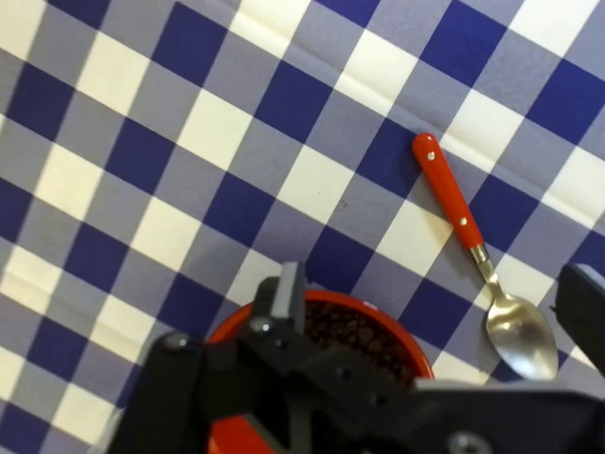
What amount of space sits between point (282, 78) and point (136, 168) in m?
0.13

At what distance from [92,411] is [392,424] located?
39.8cm

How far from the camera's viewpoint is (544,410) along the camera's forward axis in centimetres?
8.8

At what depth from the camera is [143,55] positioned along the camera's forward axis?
34.4 centimetres

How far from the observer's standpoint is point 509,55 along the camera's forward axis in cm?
30.3

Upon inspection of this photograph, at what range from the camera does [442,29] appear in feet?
1.01

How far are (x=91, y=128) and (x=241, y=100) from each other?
11.7cm

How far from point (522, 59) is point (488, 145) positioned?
61mm

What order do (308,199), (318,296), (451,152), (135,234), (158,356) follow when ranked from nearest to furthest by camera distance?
1. (158,356)
2. (318,296)
3. (451,152)
4. (308,199)
5. (135,234)

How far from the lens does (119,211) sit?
0.37m

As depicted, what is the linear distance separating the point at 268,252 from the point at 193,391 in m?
0.26

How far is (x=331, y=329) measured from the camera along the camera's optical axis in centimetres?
33.0

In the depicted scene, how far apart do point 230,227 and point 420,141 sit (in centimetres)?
15.4

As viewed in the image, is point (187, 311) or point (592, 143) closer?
point (592, 143)

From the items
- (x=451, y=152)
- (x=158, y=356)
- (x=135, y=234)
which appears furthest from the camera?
(x=135, y=234)

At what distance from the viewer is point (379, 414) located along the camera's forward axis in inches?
3.13

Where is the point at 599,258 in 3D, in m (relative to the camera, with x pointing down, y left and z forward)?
(0.023, -0.213, 0.316)

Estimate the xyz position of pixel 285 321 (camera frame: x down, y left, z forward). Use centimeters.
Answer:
(2.4, 0.4, 11.8)

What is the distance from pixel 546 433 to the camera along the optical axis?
8.2cm

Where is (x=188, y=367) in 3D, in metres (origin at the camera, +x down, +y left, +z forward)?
(0.029, 0.023, 0.099)

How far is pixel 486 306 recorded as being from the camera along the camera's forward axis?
0.34 m

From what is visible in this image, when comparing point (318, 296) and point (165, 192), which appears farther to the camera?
point (165, 192)

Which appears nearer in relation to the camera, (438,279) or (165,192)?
(438,279)
